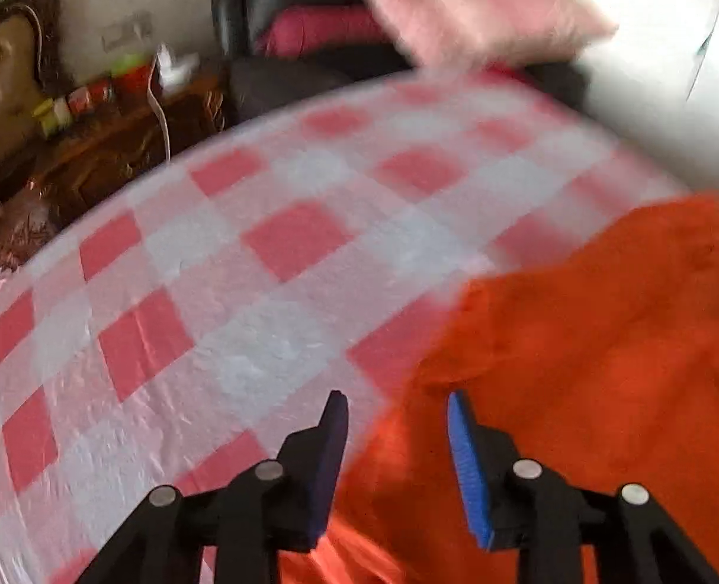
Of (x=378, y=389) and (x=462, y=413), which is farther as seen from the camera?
(x=378, y=389)

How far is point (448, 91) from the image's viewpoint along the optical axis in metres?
0.360

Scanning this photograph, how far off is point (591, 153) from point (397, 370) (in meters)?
0.301

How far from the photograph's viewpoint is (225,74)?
0.775 meters

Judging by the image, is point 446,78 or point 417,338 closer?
point 417,338

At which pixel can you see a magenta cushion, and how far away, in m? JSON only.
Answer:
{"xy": [325, 32], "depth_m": 0.695}

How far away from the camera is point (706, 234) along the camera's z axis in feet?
0.647

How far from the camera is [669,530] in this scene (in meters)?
0.040

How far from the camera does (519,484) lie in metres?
0.065

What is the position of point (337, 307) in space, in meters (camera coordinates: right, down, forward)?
(-0.011, 0.008, 0.189)

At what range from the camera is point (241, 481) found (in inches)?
2.91

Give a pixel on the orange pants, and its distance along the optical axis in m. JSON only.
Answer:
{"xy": [609, 373], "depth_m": 0.149}

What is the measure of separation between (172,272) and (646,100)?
3.614 ft

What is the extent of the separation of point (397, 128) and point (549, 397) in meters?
0.255

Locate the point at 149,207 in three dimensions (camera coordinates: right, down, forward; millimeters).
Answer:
(-171, -70, 253)

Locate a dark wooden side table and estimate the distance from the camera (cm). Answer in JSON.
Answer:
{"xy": [124, 142], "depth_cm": 70.0}

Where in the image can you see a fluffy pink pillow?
(473, 0)

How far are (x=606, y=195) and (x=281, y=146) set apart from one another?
0.279 meters

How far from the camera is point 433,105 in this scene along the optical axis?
0.333m

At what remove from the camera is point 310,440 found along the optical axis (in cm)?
9.2

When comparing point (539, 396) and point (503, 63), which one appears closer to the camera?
point (539, 396)
